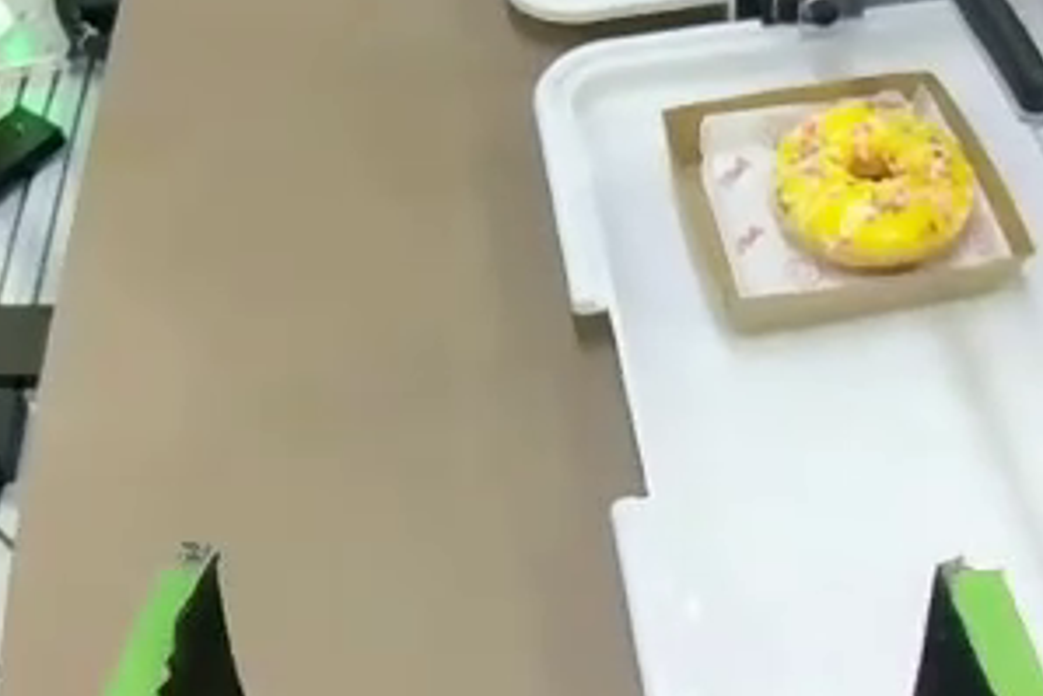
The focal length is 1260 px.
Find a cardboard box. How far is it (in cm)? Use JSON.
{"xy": [950, 278], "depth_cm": 53.6}
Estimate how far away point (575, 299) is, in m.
0.545
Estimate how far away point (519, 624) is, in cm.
47.1
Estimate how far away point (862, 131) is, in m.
0.584
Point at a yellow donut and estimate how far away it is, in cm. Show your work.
Location: (873, 180)
Edges: (778, 185), (974, 185)
Size in the image = 974 − 778 = 196 px
True size ≈ 9.2 cm
Depth = focal length × true size ÷ size in the image = 1260 × 9.2 ÷ 196 = 59.1 cm
